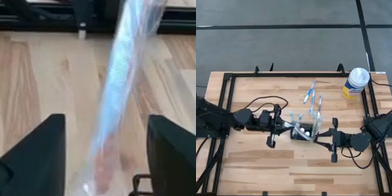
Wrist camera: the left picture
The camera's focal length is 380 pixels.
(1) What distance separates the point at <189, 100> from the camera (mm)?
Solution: 554 millimetres.
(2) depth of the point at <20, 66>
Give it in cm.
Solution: 56.5 centimetres.
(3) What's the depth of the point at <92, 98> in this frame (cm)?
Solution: 53.1 centimetres.
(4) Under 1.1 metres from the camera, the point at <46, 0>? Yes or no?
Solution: Yes.
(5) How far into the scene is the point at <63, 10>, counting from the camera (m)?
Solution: 0.678 metres.
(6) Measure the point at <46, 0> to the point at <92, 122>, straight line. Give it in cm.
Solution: 33.4 centimetres.
